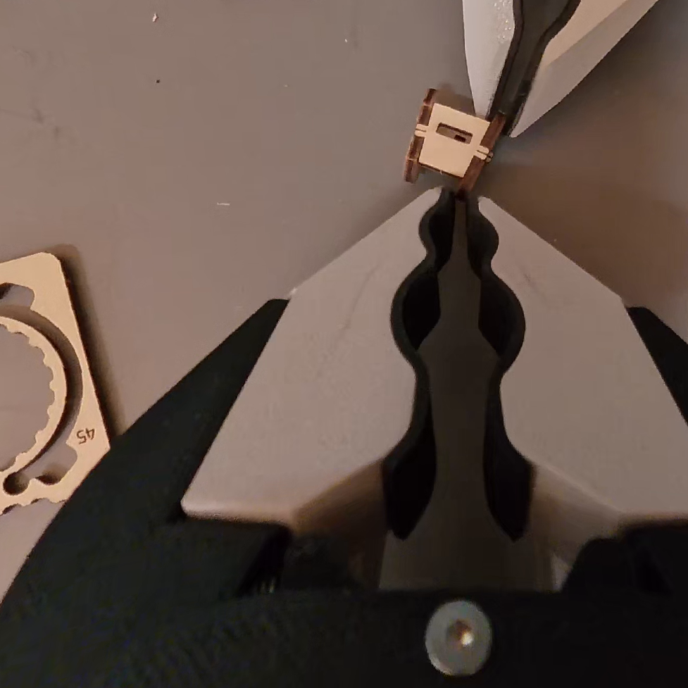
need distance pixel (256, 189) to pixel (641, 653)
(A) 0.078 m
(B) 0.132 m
B

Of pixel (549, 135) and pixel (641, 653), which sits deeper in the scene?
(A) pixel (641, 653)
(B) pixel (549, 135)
B

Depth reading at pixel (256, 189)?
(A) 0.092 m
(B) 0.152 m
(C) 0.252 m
B

